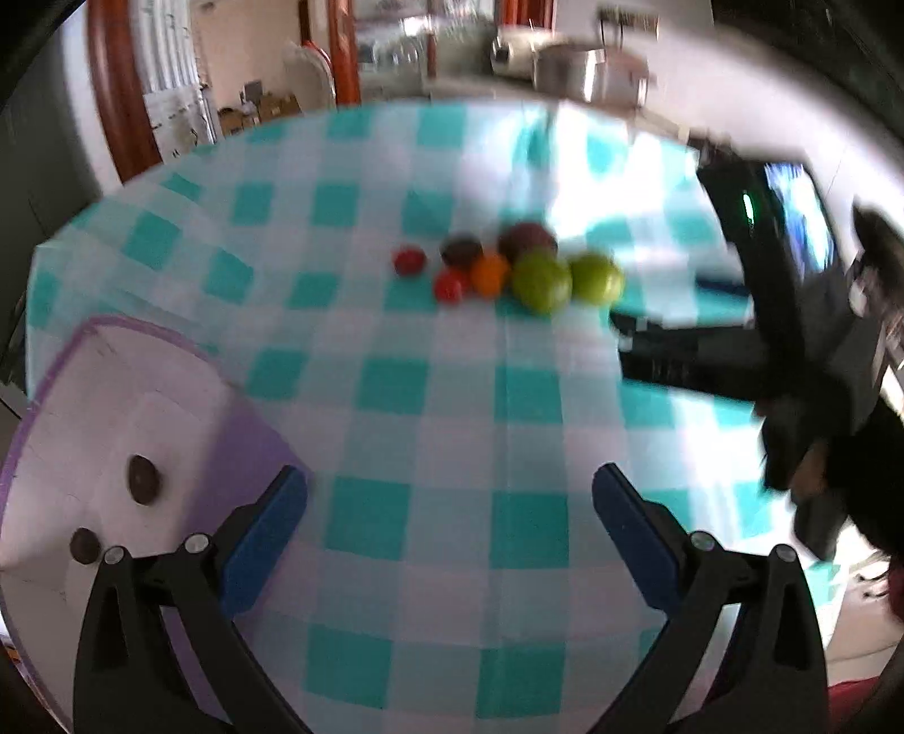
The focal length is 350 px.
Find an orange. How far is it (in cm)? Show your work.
Location: (491, 269)
Edges: (472, 265), (506, 282)
Span in pixels = sqrt((506 - 472)**2 + (282 - 265)**2) = 38 px
True span ~ 3.6 cm
Distance from the camera = focal length * true span / span in pixels = 350 * 3.6 / 38 = 33.2 cm
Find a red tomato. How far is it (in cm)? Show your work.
Location: (450, 286)
Edges: (434, 283), (468, 289)
Span in pixels = sqrt((468 - 434)**2 + (289 - 283)**2) = 35 px
True span ~ 3.3 cm
Distance from the camera = focal length * true span / span in pixels = 350 * 3.3 / 35 = 33.0 cm
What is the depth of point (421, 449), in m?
0.249
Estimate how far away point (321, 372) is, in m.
0.287
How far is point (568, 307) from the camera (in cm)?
34.3
